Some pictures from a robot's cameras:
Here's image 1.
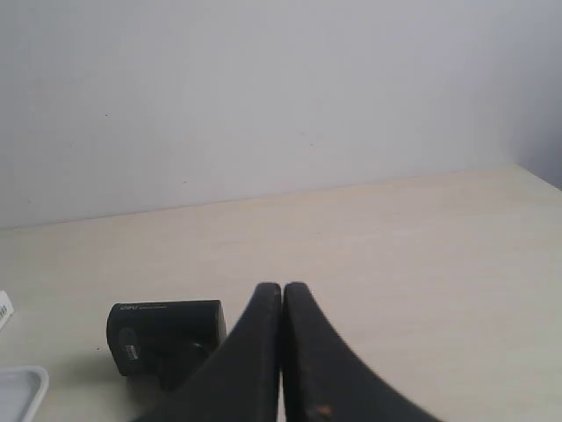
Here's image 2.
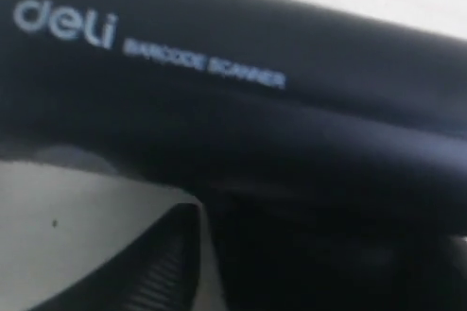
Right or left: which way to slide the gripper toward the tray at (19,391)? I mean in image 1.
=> Relative to my fingers, the tray at (19,391) is on my left.
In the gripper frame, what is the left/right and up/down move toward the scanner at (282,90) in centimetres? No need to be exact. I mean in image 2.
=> The planar move that aligns the end effector with the scanner at (282,90) is 0cm left and 5cm up.
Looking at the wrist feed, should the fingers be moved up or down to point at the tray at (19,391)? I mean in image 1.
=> In the camera picture, the jaws need to travel toward the tray at (19,391) by going down.
